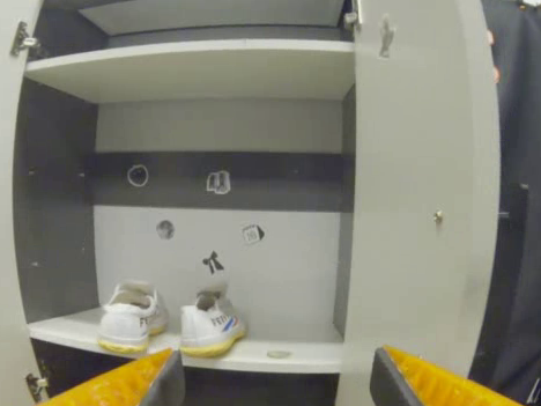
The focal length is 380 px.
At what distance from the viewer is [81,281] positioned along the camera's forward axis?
64.2 cm

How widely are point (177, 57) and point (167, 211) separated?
356 mm

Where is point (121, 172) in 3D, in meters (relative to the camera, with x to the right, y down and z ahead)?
(-0.300, -0.070, 0.704)

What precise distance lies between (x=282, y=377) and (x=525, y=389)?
0.934m

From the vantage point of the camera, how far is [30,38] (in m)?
0.422

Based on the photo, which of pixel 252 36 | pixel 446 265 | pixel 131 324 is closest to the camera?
pixel 446 265

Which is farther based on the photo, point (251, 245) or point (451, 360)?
point (251, 245)

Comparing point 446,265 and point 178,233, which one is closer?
point 446,265

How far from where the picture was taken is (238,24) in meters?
0.677

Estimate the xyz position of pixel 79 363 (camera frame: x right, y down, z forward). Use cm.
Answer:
(-36.8, 34.6, 57.7)

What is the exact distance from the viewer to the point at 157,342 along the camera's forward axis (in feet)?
1.571

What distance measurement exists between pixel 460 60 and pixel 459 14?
3.0 cm

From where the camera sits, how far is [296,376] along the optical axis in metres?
0.710

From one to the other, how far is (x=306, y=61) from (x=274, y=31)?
0.940 ft

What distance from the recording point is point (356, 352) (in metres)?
0.356

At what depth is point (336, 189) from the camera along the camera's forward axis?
67.8 cm

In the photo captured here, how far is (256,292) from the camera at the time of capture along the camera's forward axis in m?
0.692

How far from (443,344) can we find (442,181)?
0.103 metres

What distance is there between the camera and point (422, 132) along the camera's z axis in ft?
0.726

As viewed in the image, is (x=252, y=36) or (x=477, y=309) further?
(x=252, y=36)

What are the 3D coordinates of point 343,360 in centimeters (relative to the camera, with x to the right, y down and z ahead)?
(9.1, 22.0, 41.4)

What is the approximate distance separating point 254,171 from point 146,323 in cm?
36.9

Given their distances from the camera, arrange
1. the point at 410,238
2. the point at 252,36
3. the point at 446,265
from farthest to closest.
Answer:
the point at 252,36
the point at 410,238
the point at 446,265
